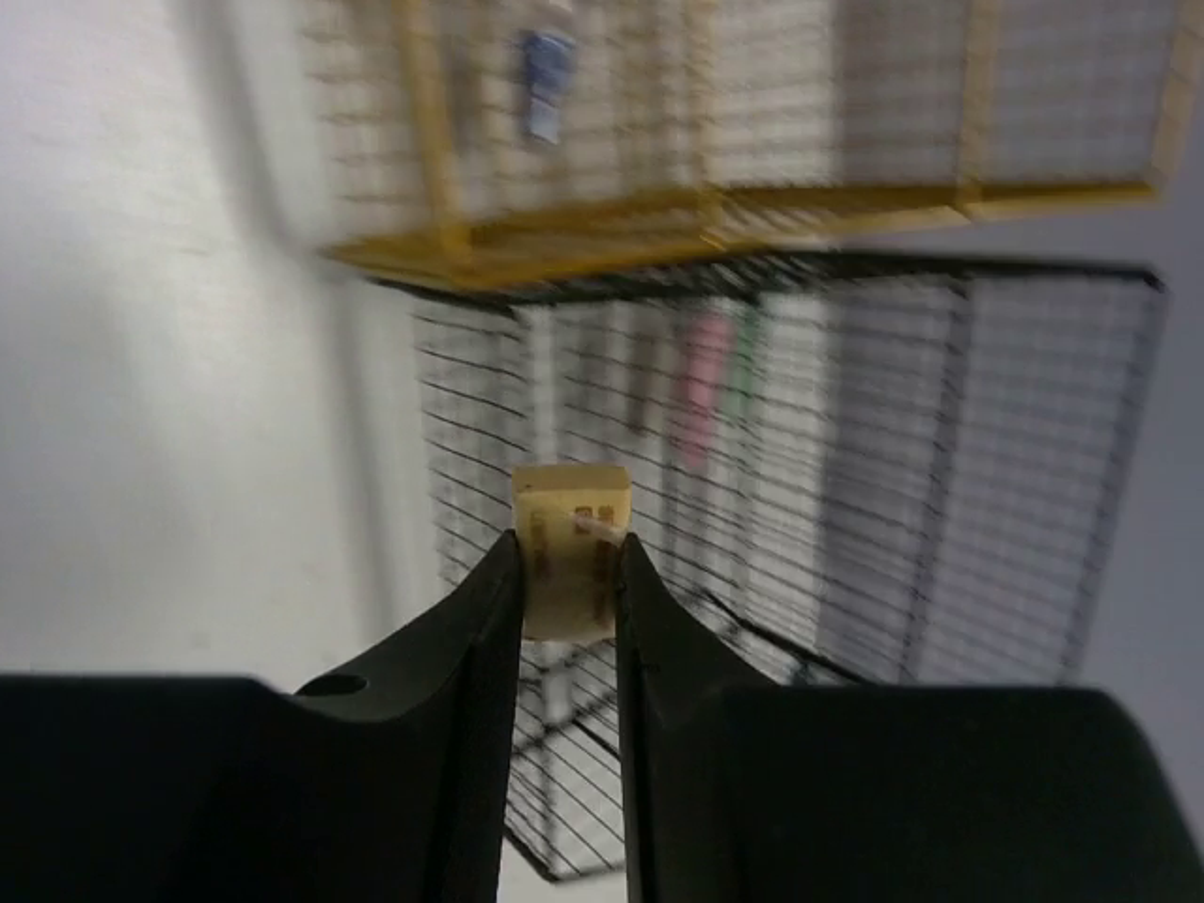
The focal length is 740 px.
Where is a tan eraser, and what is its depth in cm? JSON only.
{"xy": [574, 505], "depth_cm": 13.2}
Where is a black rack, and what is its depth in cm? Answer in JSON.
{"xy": [847, 471], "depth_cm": 61.5}
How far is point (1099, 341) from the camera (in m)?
0.443
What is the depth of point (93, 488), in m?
0.270
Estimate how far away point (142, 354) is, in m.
0.269
